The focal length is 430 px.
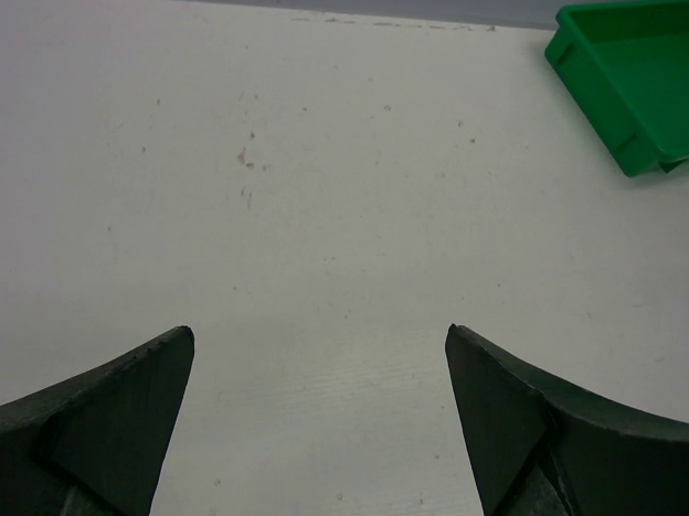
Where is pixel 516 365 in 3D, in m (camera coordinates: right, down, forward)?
(0.042, 0.027, 0.105)

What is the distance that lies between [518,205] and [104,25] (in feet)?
1.664

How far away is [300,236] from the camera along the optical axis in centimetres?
41.6

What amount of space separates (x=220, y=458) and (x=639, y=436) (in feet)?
1.067

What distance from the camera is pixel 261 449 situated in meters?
0.332

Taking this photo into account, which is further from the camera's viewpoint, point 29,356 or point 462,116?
point 462,116

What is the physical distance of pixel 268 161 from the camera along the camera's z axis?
445mm

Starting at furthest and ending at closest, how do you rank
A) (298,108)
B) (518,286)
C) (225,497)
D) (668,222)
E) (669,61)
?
(669,61)
(668,222)
(298,108)
(518,286)
(225,497)

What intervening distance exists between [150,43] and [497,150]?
0.417 metres

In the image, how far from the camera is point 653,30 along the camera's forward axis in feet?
2.138

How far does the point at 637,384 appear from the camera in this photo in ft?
1.361

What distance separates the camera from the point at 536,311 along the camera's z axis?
428mm

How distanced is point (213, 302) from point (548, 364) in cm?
31.6

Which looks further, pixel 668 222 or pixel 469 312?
pixel 668 222

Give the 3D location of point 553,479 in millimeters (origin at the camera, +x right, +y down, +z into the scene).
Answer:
(38, 40, 77)

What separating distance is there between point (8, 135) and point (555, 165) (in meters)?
0.584

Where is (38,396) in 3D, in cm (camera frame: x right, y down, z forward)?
(-6.2, 2.8, 8.7)

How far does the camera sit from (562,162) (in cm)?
52.3

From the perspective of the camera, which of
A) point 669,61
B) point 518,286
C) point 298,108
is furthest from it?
point 669,61

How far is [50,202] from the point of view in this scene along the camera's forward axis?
38.5 cm

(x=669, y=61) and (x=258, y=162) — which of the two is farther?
(x=669, y=61)

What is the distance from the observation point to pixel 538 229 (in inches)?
18.58

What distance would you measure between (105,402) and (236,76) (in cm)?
46.5
